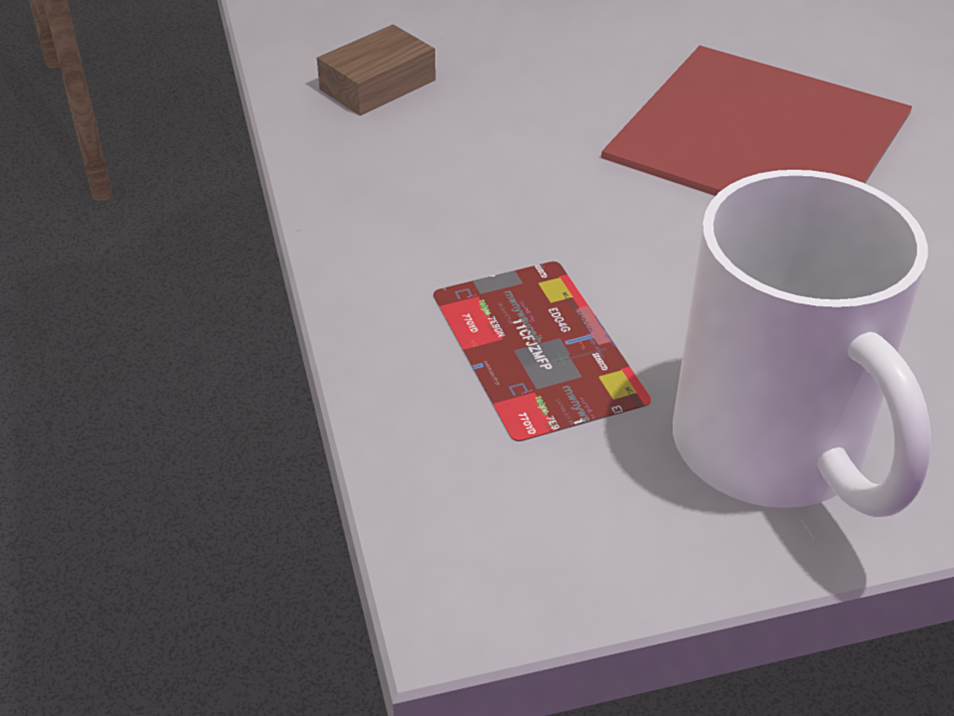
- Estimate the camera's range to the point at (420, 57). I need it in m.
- I'd say 0.603 metres.
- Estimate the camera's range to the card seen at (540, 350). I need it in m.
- I'd say 0.480 metres.
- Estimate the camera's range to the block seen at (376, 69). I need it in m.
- I'd say 0.593 metres.
